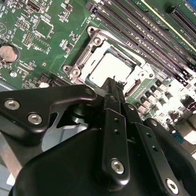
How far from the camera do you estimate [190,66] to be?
19.7 centimetres

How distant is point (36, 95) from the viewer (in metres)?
0.09

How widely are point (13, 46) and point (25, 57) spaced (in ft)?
0.06

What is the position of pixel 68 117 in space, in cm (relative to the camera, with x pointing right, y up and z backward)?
(-2.0, -1.3, -10.7)

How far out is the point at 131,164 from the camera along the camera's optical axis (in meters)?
0.08

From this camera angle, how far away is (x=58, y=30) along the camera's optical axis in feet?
0.60

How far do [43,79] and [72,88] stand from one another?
0.334ft

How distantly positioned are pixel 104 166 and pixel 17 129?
0.128 ft

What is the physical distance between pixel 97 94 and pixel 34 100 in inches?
2.05

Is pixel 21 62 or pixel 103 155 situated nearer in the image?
pixel 103 155

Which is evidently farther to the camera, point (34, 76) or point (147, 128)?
point (34, 76)

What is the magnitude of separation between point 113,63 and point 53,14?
0.09m

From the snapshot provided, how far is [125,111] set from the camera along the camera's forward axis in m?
0.12

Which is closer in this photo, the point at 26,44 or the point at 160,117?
the point at 26,44

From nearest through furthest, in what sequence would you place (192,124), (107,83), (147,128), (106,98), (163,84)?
(147,128) → (106,98) → (107,83) → (163,84) → (192,124)

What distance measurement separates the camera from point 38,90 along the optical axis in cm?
9.1

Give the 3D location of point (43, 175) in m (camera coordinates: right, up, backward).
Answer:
(-0.019, -0.027, -0.056)

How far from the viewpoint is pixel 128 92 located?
0.21 meters

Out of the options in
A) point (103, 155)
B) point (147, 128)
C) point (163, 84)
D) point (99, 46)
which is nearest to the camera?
point (103, 155)

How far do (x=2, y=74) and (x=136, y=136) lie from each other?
19.4 centimetres

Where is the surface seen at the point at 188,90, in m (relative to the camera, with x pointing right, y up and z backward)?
(0.126, 0.010, -0.221)

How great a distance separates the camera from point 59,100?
0.09 m

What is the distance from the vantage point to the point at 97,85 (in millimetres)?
211
